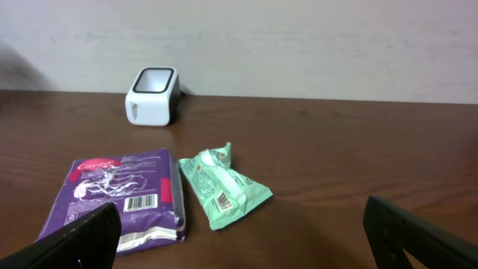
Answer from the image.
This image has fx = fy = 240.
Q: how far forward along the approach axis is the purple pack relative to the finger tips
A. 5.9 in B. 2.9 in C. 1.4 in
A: A
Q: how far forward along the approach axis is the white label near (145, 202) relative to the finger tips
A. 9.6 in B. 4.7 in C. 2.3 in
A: B
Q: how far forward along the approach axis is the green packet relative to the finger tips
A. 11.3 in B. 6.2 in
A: B
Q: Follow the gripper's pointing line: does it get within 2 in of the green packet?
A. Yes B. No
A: B
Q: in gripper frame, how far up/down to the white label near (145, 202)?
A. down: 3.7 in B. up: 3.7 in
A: A
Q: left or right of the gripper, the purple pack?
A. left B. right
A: A
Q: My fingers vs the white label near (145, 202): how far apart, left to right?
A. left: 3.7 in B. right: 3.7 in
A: A
